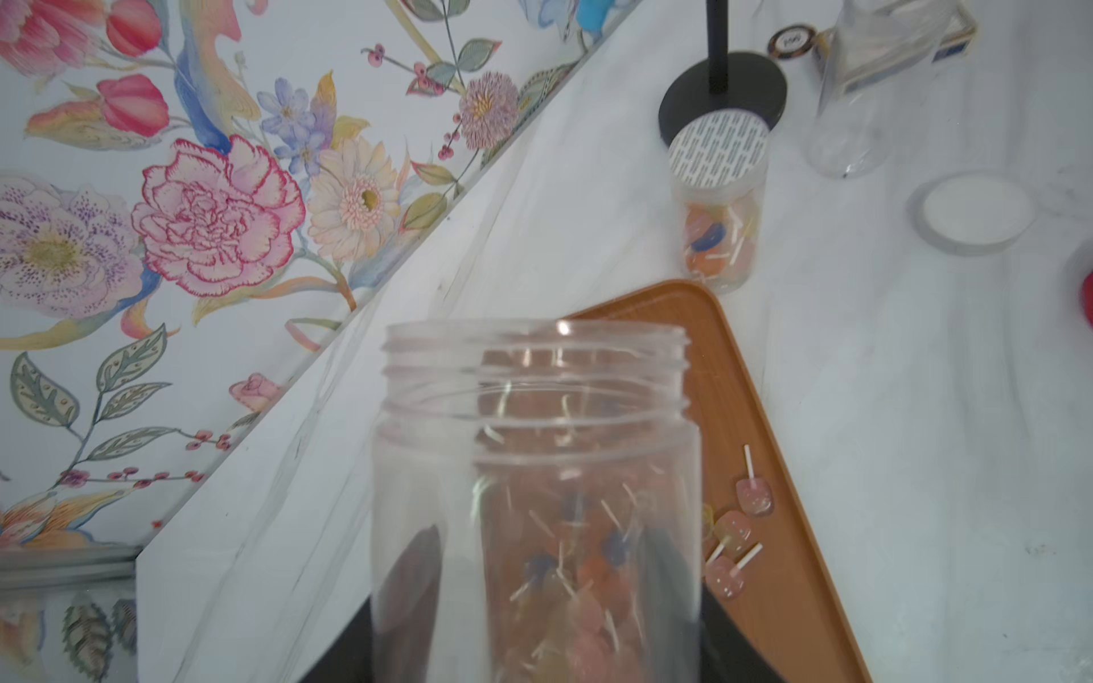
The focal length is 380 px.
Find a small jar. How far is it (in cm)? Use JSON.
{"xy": [719, 150], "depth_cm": 22.1}
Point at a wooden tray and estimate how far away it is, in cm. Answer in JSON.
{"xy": [787, 610], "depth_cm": 22.6}
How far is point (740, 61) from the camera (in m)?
0.366
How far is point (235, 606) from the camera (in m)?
0.398
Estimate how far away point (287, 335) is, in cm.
48.2
